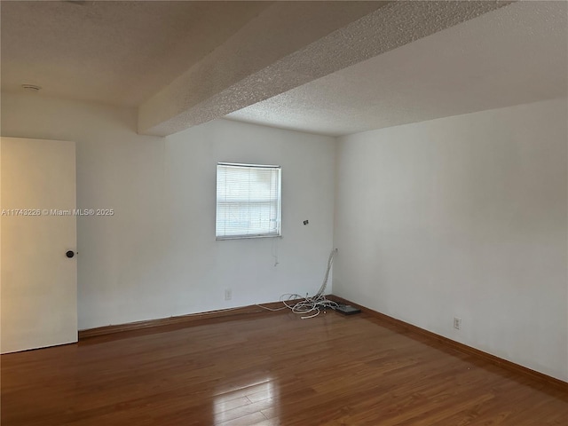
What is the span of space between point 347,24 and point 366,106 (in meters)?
2.18

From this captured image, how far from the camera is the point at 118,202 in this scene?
3.94 metres

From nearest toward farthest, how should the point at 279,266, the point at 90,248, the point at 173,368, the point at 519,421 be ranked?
the point at 519,421
the point at 173,368
the point at 90,248
the point at 279,266

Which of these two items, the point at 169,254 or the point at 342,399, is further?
the point at 169,254

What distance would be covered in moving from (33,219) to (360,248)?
11.9 feet

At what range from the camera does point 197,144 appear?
171 inches

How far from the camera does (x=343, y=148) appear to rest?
5301 millimetres

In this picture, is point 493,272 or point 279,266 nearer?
point 493,272

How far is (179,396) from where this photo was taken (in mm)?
2729

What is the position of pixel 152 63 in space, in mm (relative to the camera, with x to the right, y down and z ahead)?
(-889, -1009, 2598)

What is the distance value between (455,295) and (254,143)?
2.81 m

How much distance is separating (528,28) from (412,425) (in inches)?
93.4

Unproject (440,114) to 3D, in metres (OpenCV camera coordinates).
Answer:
(1.54, -0.97, 3.79)

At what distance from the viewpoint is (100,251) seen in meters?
3.87

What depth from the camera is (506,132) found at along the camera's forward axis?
3.41 meters

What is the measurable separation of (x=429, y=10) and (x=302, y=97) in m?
2.07

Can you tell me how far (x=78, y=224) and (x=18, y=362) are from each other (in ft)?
4.21

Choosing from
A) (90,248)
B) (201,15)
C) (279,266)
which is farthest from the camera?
(279,266)

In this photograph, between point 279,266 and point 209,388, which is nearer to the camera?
point 209,388

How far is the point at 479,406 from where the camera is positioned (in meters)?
2.72

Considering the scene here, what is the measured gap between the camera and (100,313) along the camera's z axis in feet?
12.8

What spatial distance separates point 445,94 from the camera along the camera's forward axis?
3.08 metres

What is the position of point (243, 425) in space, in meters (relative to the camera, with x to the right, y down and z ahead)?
(-0.25, 1.33, 2.41)
